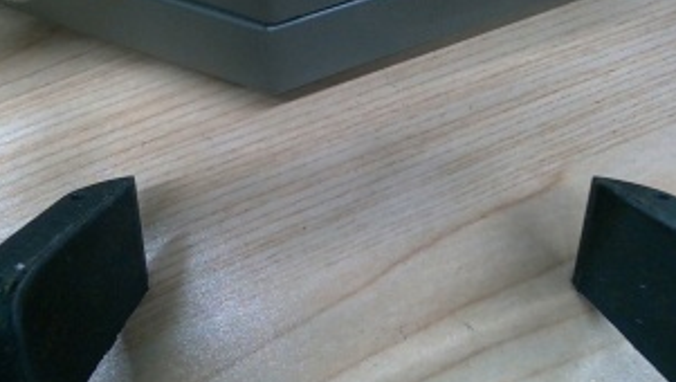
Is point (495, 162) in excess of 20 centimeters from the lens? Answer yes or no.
No
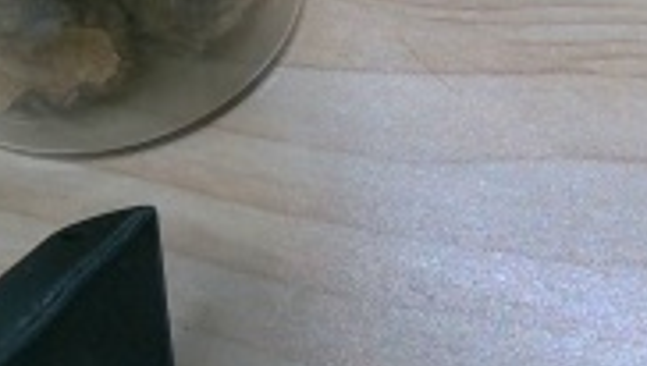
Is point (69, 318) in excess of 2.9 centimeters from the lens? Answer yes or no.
Yes
